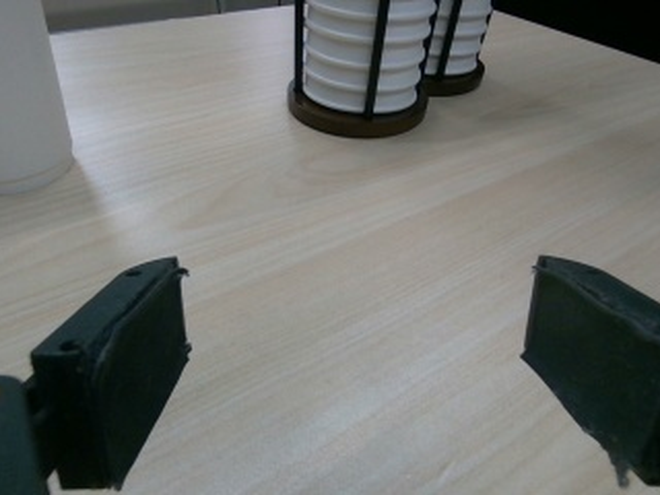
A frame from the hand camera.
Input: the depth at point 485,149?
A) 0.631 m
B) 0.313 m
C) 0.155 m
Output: B
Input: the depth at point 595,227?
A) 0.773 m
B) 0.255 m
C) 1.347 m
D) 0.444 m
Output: B
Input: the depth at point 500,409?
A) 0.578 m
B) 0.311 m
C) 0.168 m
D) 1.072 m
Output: C
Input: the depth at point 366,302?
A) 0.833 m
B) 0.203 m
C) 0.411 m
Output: B
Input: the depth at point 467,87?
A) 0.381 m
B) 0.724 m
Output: A
